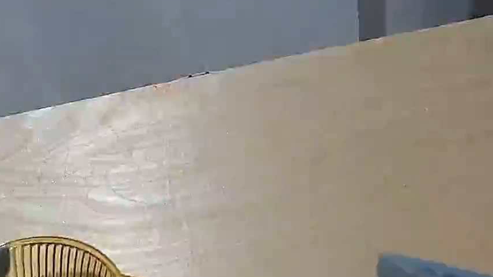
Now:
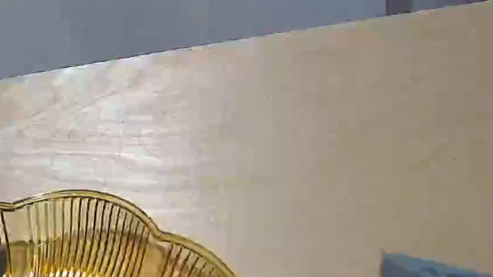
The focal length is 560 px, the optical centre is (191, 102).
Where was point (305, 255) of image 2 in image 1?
out of view
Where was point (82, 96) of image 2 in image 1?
[50, 138]
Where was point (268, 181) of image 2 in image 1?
[229, 216]
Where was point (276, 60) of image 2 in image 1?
[238, 94]
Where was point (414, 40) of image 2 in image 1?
[369, 68]
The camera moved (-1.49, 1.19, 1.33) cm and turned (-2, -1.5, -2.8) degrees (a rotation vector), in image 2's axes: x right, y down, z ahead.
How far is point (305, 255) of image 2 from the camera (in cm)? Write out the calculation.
In image 1: out of view, so can't triangulate
Depth by eye ≈ 25.6 cm
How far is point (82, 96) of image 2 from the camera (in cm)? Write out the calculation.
In image 1: (50, 138)
Lens distortion: small
Without the rotation = (50, 138) rotated by (2, 1.5, 2.8) degrees = (65, 112)
Shift in x = 65 − 82 = -17 px
Pixels from centre = 65 − 191 = -126 px
Depth = (focal length × move right − pixels from centre × move ahead) / shift = (560 × (-1.49) − (-126) × 1.33) / (-17) = (-834.4 − (-167.58)) / (-17) = -666.82 / (-17) = 39.2 cm
